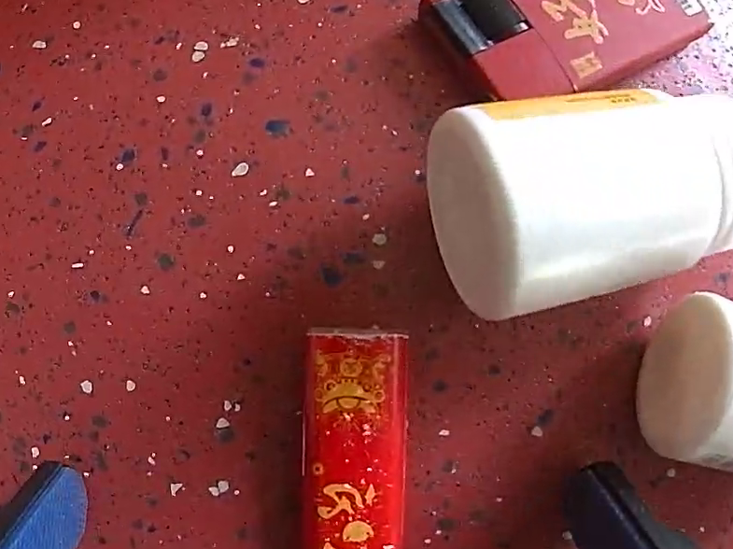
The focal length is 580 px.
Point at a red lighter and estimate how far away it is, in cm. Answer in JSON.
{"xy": [355, 513], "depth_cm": 10.3}
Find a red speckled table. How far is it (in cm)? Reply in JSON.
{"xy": [61, 117], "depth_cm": 11.9}
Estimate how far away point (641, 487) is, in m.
0.117
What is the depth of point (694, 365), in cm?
9.2
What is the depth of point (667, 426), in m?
0.097
